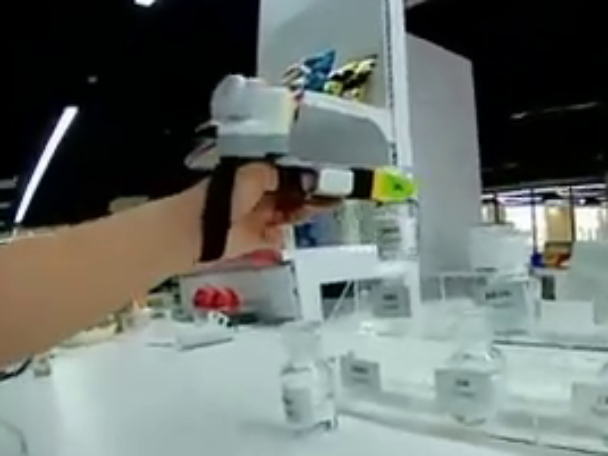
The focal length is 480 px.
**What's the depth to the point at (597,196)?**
179.6 in

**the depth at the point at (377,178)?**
16.6 in

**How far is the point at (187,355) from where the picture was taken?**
32.3 in

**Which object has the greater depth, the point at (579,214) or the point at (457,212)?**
the point at (579,214)

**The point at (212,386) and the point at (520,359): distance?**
15.6 in

